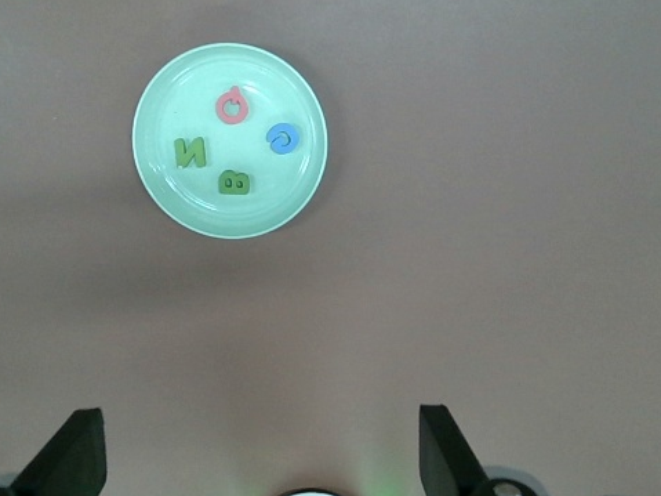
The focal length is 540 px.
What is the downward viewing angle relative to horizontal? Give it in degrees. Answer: 72°
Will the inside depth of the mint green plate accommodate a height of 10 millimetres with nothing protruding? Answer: yes
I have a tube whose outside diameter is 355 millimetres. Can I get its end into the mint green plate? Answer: no
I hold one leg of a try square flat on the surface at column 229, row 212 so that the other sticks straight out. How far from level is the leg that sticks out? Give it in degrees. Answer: 69°
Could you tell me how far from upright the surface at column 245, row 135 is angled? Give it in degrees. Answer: 90°
